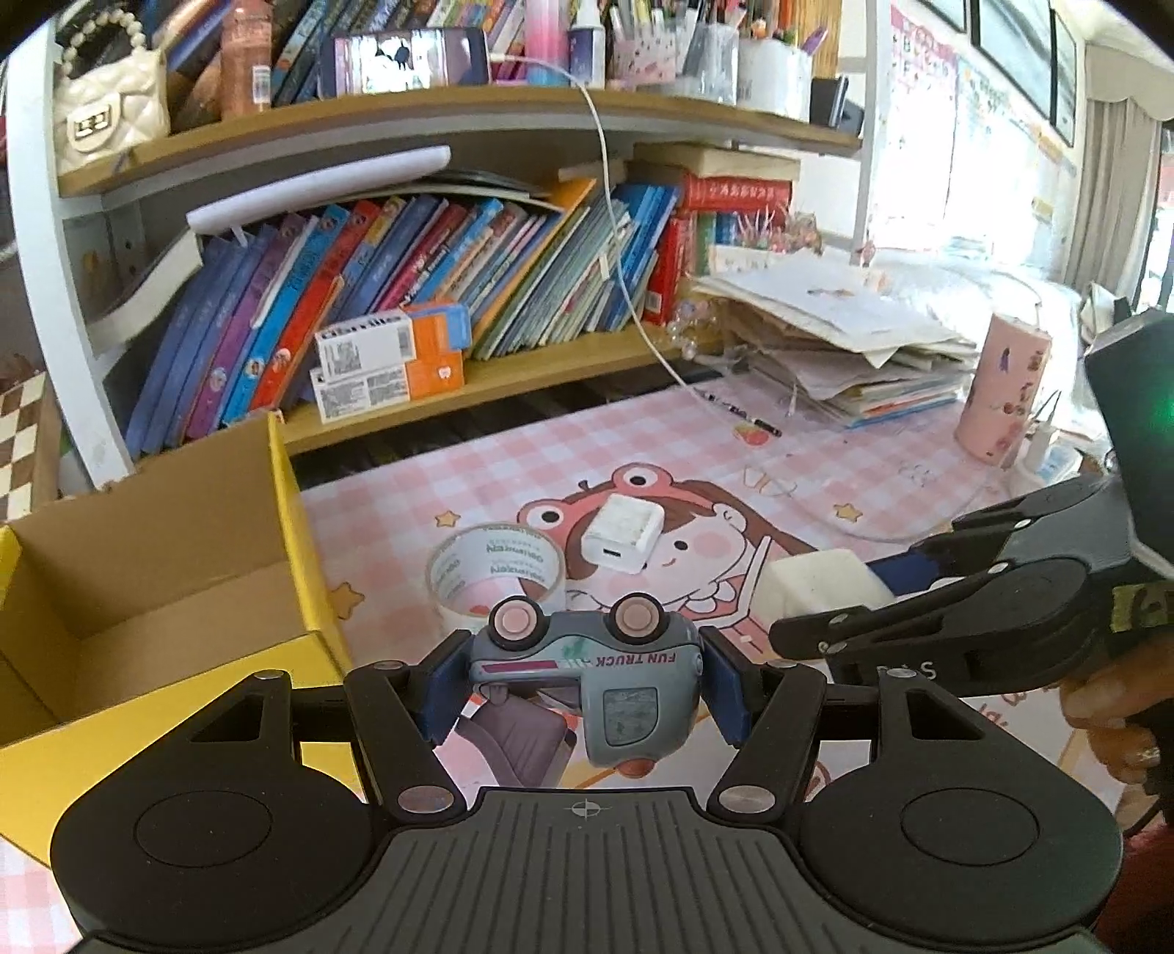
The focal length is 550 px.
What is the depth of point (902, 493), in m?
0.451
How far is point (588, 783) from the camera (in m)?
0.246
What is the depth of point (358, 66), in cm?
32.1
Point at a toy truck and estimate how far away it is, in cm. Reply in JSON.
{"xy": [632, 698], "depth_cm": 11.6}
